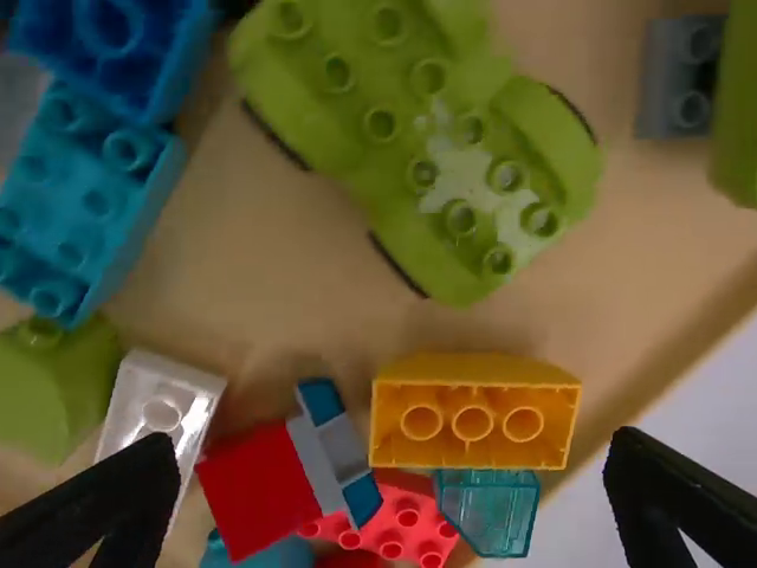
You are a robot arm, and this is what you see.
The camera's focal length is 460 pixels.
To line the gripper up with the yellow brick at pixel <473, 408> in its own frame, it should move 2.8 cm right and 3.2 cm down.
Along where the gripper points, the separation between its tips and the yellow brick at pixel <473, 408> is 5.2 cm.
